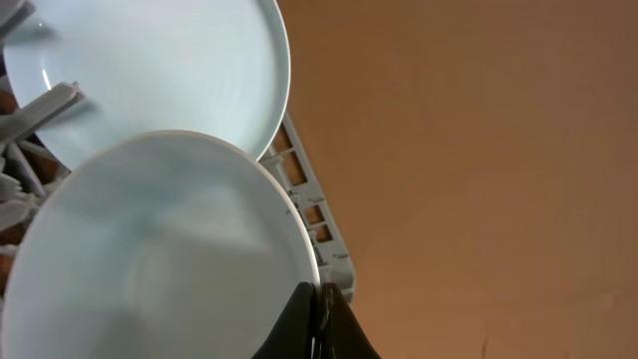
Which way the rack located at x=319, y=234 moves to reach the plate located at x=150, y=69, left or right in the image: left.
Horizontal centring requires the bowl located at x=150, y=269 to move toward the right.
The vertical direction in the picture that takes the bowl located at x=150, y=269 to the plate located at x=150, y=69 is up.
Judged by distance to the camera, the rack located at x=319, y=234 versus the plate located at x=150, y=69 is farther.
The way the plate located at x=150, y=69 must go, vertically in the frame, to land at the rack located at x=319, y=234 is down.
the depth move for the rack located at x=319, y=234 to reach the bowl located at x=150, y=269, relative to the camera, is closer
